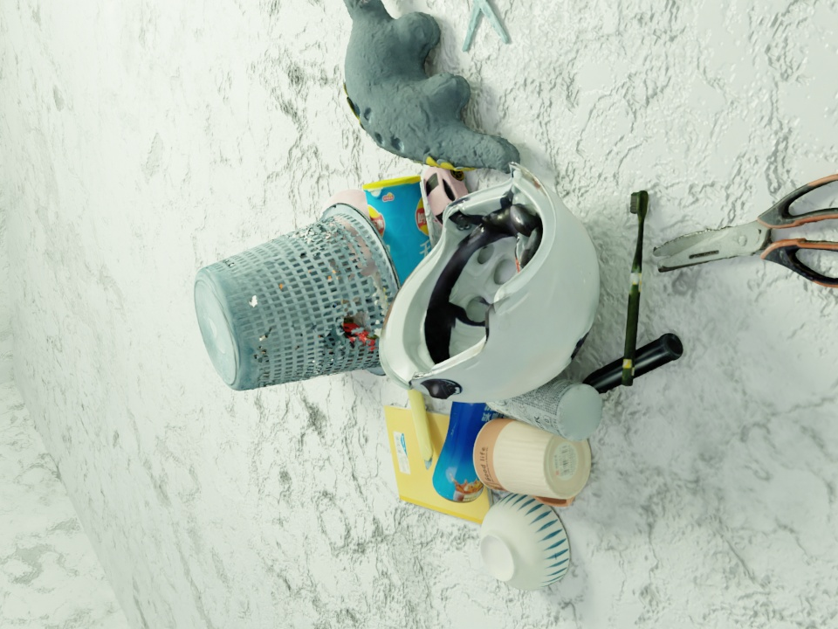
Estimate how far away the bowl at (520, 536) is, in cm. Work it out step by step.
Edges: (525, 495), (525, 590)
Actual span parallel to the image plane ≈ 11.2 cm
Apparent span = 590 − 495 = 95 px
Focal length ≈ 800 px
Distance from the camera = focal length × actual span ÷ apparent span = 800 × 11.2 ÷ 95 = 94.3 cm
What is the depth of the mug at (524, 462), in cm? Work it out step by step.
Edges: (473, 446), (588, 479)
Actual span parallel to the image plane ≈ 13.3 cm
Apparent span = √((588 − 473)² + (479 − 446)²) = 120 px
Distance from the camera = focal length × actual span ÷ apparent span = 800 × 13.3 ÷ 120 = 88.7 cm
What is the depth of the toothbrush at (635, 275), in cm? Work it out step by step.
Edges: (640, 190), (624, 385)
Actual span parallel to the image plane ≈ 18.6 cm
Apparent span = √((640 − 624)² + (385 − 190)²) = 196 px
Distance from the camera = focal length × actual span ÷ apparent span = 800 × 18.6 ÷ 196 = 75.9 cm
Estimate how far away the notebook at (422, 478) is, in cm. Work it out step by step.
Edges: (395, 406), (457, 517)
Actual span parallel to the image plane ≈ 17.3 cm
Apparent span = √((457 − 395)² + (517 − 406)²) = 127 px
Distance from the camera = focal length × actual span ÷ apparent span = 800 × 17.3 ÷ 127 = 109.0 cm
